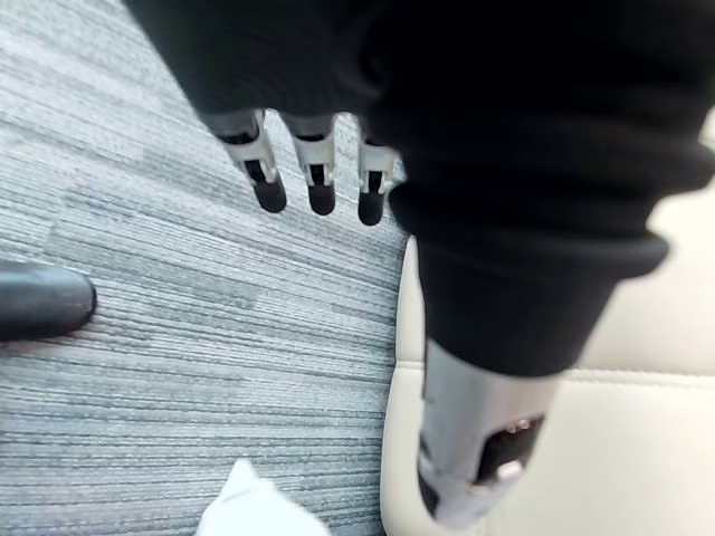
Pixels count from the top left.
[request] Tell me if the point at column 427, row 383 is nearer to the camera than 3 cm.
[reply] no
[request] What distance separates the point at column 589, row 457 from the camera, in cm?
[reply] I'd say 21.3 cm.
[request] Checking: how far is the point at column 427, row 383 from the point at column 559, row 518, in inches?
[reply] ~8.9 in
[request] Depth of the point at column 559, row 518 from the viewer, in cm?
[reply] Close to 21.8 cm.
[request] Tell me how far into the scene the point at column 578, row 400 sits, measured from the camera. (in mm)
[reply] The point at column 578, row 400 sits about 226 mm away.
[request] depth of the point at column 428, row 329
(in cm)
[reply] It's roughly 6.7 cm from the lens.
